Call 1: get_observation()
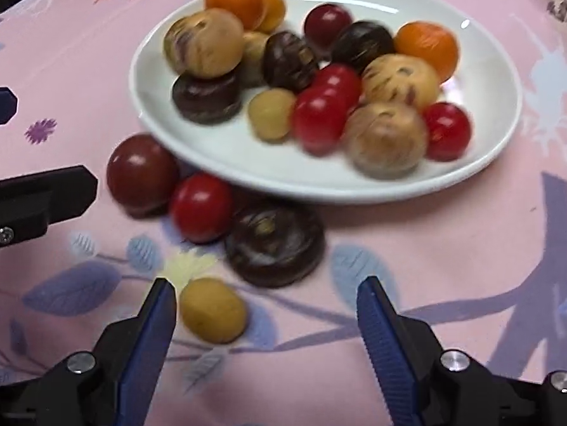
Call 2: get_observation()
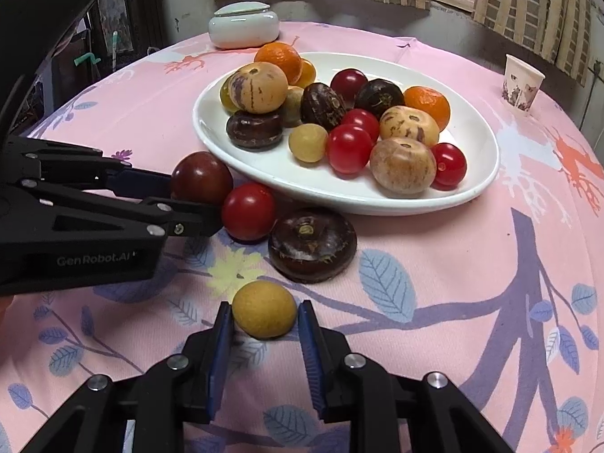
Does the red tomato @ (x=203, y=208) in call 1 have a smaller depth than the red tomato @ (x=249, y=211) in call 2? no
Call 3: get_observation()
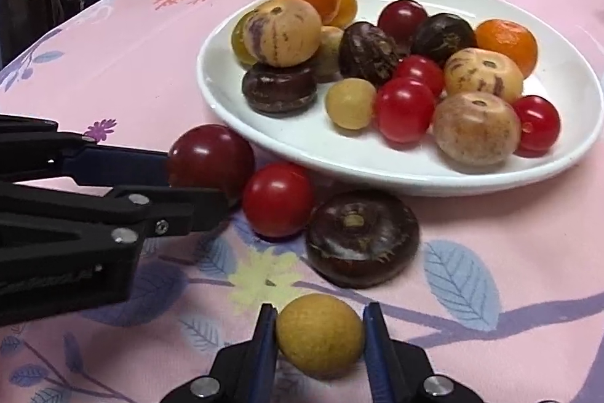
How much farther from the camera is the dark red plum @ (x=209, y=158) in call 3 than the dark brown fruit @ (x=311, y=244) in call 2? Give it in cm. 2.5 centimeters
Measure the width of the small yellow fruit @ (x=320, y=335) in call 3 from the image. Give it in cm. 2.9 centimeters
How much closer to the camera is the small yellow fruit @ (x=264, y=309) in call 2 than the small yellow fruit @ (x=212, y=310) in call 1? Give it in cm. 3.0 centimeters
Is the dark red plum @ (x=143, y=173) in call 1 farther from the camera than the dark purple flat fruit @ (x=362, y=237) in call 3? yes
